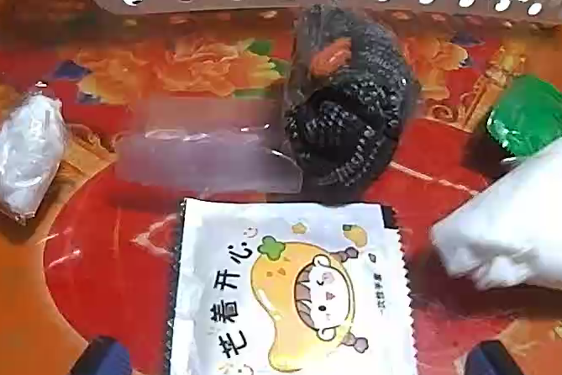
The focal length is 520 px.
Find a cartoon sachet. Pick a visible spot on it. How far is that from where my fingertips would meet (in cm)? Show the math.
Where the fingertips would meet: at (296, 340), depth ≈ 13.1 cm
Cartoon sachet: at (290, 308), depth ≈ 13.3 cm
Forward = object depth - fingertip depth = 13.3 - 13.1 = 0.2 cm
Right of the fingertips ≈ -0.2 cm
Down from the fingertips ≈ -0.8 cm
Distance = √(forward² + right² + down²) = √(0.2² + (-0.2)² + (-0.8)²) = 0.8 cm
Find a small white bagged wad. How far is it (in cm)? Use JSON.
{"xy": [22, 158], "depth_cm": 13.9}
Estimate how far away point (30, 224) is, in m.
0.152
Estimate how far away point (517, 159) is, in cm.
18.0
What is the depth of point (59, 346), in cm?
12.9
